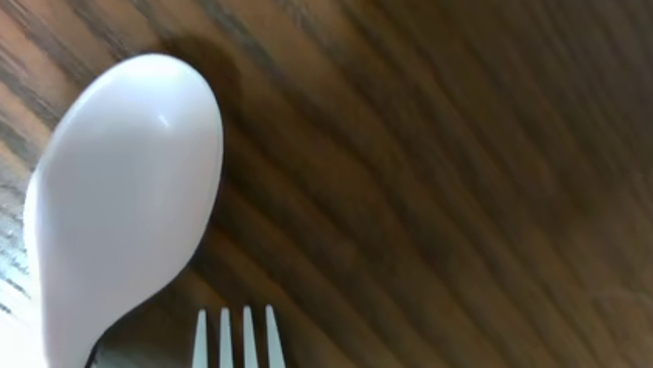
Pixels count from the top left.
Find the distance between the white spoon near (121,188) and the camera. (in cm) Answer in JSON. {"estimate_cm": 10.1}
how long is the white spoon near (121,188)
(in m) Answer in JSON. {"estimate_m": 0.068}
